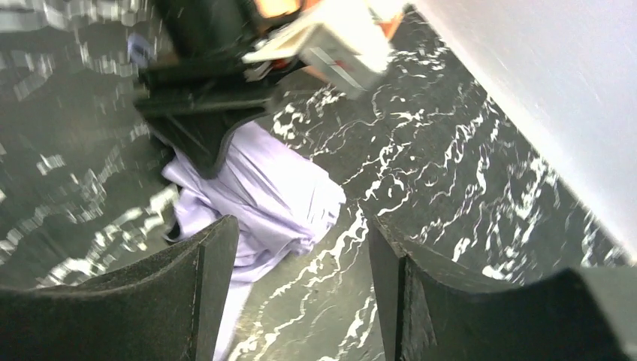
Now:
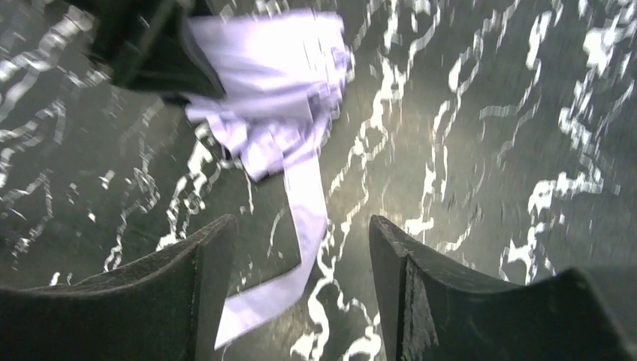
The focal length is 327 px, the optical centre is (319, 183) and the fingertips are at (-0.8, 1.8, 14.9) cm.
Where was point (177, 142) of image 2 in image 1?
[152, 172]
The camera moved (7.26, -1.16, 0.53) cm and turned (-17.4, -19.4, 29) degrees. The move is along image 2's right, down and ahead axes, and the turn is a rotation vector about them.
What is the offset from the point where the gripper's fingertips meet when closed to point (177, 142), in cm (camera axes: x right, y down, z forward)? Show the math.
In image 1: (152, 172)
Lens distortion: small
With the camera's turn undone = (152, 172) rotated by (17.4, 19.4, -29) degrees = (260, 130)
Shift in x = 260 − 177 = 83 px
Pixels from centre = 260 − 319 = -59 px
Depth = (focal length × move right − pixels from centre × move ahead) / shift = (327 × 7.26 − (-59) × 0.53) / 83 = (2374.02 − (-31.27)) / 83 = 2405.29 / 83 = 29.0 cm
Right of the camera = (x − centre x) × depth / focal length = (177 − 319) × 29.0 / 327 = -12.6 cm
Down from the camera = (y − centre y) × depth / focal length = (142 − 183) × 29.0 / 327 = -3.6 cm
From the fingertips = (right, down, depth) − fingertips = (-12.6, -3.6, 29.0) − (-0.8, 1.8, 14.9) = (-11.8, -5.4, 14.1) cm
Between the fingers? no
